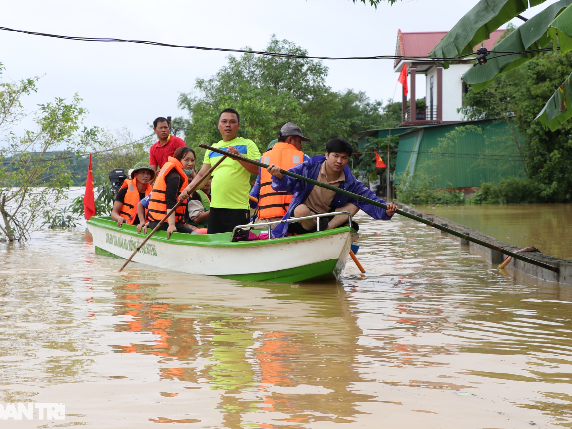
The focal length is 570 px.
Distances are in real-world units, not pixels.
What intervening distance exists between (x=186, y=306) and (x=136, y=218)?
3.92 metres

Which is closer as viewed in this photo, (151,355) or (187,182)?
(151,355)

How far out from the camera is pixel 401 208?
70.6 feet

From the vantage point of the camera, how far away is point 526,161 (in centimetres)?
2501

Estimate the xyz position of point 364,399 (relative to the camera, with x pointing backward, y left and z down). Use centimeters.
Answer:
(-278, -38, 90)

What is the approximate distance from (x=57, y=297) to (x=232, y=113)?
2.64 m

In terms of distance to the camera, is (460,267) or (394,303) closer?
(394,303)

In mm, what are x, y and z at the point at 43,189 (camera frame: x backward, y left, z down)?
(-12855, 5471, -570)

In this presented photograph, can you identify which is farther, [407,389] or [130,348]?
[130,348]

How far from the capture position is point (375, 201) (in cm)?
593

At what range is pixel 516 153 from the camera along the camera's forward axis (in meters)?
25.8

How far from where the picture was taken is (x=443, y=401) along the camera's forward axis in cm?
274

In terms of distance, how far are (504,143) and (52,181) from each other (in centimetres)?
2015

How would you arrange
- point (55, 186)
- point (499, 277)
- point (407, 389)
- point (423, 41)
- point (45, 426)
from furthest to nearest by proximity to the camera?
point (423, 41) → point (55, 186) → point (499, 277) → point (407, 389) → point (45, 426)

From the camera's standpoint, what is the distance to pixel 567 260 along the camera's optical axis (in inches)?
262

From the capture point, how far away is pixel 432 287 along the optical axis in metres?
6.17

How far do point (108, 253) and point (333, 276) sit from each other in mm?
4641

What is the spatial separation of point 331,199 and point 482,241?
181cm

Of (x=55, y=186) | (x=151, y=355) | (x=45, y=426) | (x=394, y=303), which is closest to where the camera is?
(x=45, y=426)

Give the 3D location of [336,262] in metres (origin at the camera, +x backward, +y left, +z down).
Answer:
(-6.03, -0.54, 0.50)

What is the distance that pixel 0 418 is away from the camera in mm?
2513

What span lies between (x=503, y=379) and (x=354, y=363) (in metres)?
0.82

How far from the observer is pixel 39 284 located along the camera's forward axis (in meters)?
6.43
